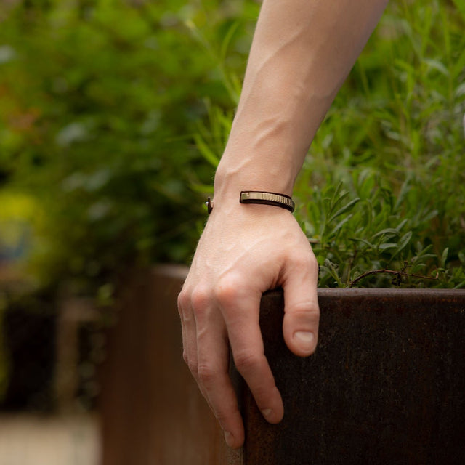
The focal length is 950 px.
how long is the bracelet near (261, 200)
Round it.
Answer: 6 centimetres.
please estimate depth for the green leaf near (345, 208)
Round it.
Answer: 77 centimetres.
